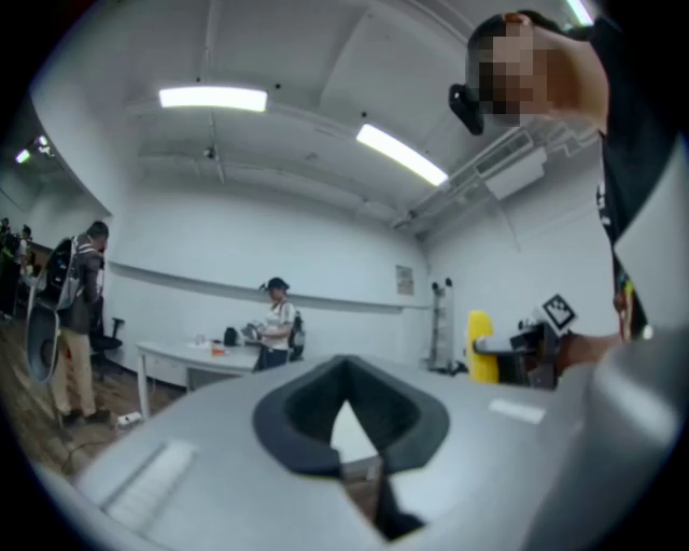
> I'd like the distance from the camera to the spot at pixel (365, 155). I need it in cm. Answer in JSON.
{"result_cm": 205.2}
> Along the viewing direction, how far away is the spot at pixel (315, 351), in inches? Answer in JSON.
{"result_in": 84.7}
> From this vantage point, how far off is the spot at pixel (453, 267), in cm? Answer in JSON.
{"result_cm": 287.1}
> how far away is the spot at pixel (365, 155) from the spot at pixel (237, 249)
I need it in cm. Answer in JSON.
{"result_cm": 225.6}
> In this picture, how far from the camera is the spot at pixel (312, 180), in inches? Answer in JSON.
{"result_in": 86.4}
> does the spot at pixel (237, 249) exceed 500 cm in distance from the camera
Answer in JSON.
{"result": false}
